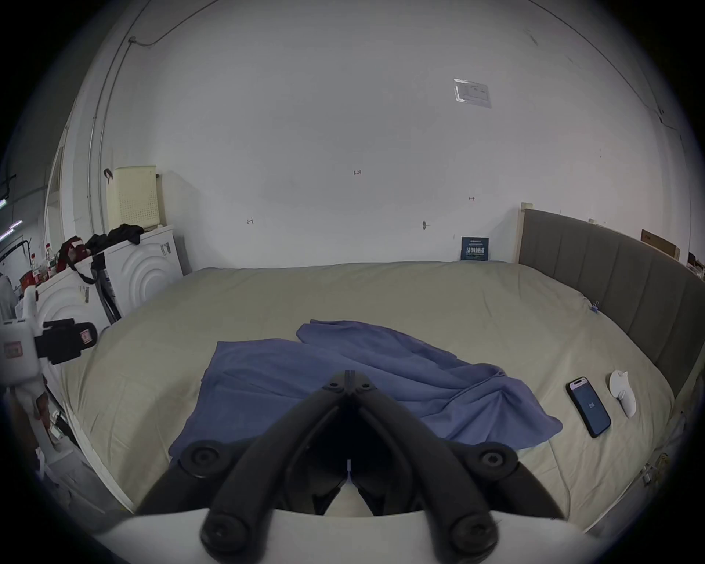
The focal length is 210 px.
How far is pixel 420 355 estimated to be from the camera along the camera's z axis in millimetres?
405

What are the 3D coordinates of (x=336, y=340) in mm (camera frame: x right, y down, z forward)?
(-38, 134, 468)

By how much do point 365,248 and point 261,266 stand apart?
24.99 inches

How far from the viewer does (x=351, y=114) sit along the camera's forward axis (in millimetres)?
835

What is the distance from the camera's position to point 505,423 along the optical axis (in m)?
0.193

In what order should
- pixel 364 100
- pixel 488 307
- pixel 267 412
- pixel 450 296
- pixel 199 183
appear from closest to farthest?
1. pixel 267 412
2. pixel 488 307
3. pixel 450 296
4. pixel 364 100
5. pixel 199 183

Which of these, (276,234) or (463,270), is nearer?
(463,270)

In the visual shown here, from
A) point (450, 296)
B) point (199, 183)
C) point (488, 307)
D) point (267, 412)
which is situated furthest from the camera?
point (199, 183)

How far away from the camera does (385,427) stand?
62 mm

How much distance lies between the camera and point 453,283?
0.737 m

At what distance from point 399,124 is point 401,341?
3.324ft

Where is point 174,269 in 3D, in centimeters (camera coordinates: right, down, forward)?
(-118.5, -8.4, 105.8)

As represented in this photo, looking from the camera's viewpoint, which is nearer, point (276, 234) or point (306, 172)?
point (306, 172)

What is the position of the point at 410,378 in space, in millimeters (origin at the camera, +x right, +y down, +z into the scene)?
(106, 176, 345)

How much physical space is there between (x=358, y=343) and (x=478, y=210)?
99.4cm

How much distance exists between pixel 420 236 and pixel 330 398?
1.082 metres

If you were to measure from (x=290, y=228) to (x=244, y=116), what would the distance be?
0.768m

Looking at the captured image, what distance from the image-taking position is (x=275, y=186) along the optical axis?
39.77 inches

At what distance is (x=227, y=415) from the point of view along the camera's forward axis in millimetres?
278

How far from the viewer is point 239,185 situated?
3.332ft

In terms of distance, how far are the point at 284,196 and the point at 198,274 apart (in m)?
0.703

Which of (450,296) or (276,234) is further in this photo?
(276,234)

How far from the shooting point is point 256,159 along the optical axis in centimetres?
95.6
